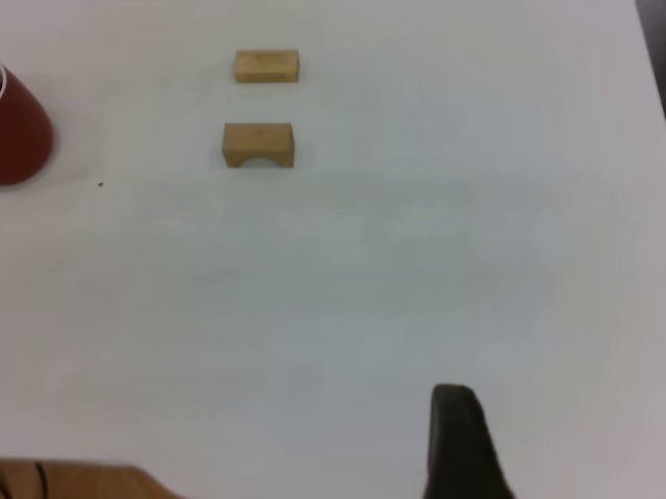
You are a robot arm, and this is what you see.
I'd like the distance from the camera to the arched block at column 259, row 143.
The estimated depth of the arched block at column 259, row 143 from the camera is 554 mm.
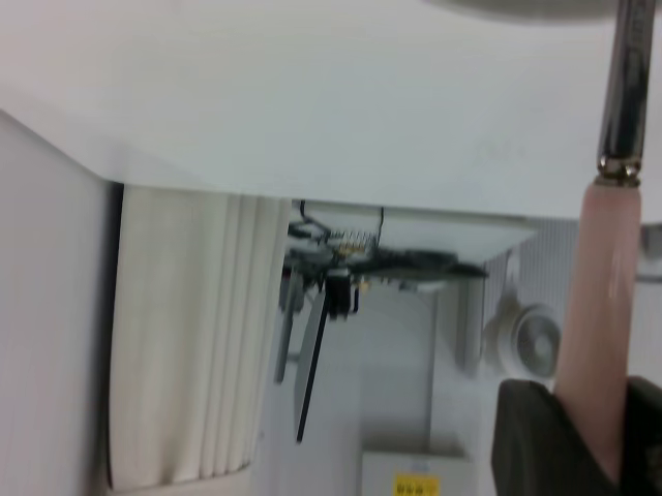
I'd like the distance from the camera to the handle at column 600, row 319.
The estimated depth of the handle at column 600, row 319 from the camera is 110 mm.
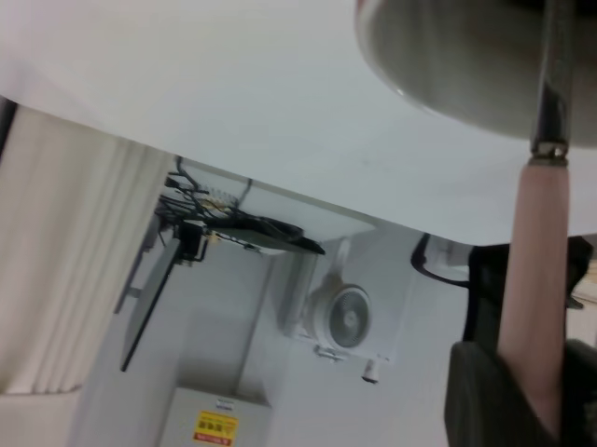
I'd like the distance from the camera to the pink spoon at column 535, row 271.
The estimated depth of the pink spoon at column 535, row 271 from the camera is 109 mm.
